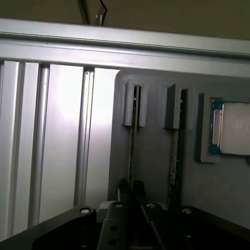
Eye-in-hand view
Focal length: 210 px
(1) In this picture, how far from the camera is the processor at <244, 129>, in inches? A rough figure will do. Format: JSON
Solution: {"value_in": 7}
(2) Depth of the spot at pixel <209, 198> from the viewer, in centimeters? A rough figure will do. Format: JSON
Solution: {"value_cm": 18}
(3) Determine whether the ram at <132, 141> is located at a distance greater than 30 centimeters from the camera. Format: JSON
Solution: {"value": false}
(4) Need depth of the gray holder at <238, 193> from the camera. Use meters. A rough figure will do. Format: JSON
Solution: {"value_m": 0.18}
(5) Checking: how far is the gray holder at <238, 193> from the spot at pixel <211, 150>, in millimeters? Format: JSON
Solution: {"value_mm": 49}
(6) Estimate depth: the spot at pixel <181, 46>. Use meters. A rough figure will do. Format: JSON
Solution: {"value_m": 0.19}
